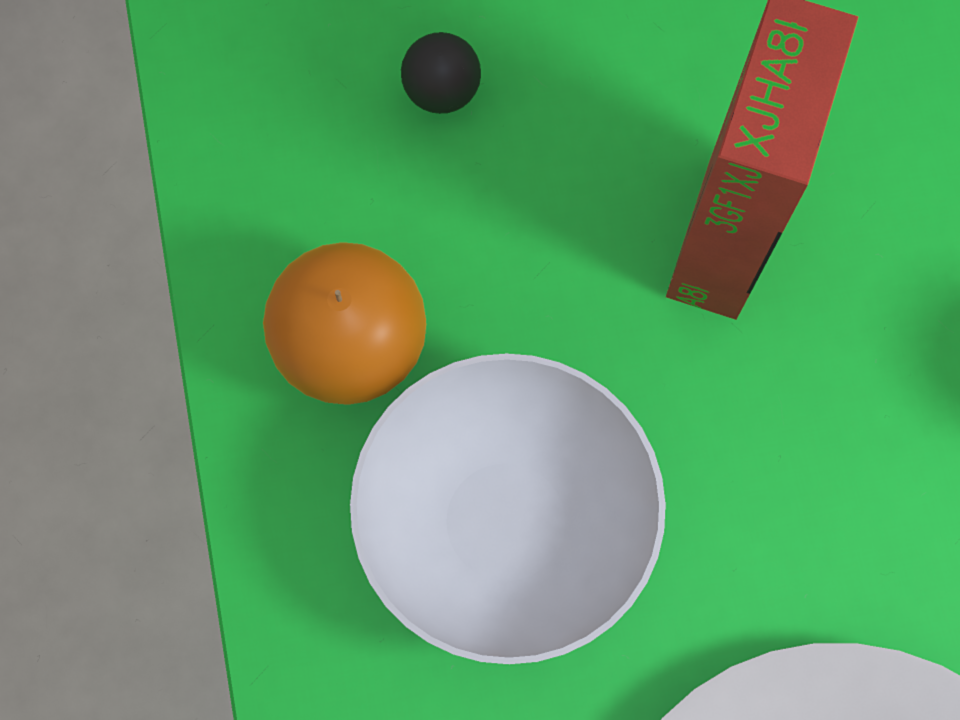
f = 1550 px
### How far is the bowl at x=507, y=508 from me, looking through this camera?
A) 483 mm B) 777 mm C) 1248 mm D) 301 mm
B

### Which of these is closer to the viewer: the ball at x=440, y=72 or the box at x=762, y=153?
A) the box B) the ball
A

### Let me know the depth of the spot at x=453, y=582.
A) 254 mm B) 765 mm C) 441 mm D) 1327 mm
B

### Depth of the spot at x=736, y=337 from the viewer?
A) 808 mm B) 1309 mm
A

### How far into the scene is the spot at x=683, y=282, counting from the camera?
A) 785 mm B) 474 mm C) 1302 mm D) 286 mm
A

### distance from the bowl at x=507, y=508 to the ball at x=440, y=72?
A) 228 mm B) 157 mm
A

